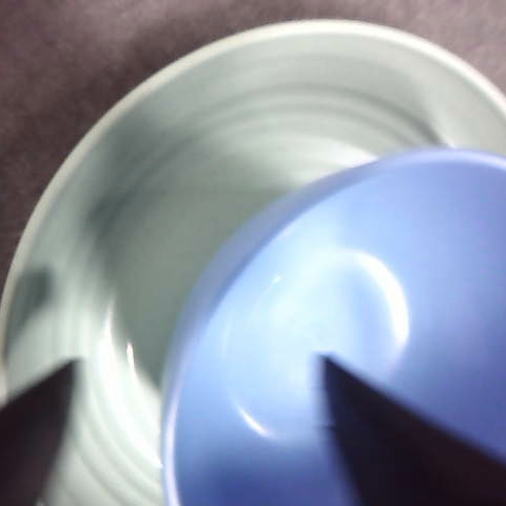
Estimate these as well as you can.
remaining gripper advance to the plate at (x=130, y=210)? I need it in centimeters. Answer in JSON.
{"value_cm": 4.1}
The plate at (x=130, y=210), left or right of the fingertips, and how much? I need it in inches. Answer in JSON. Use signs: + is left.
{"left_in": 0.9}
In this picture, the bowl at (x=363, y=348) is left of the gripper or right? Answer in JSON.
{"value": "right"}
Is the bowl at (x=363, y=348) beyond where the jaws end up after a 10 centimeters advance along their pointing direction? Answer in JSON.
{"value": false}
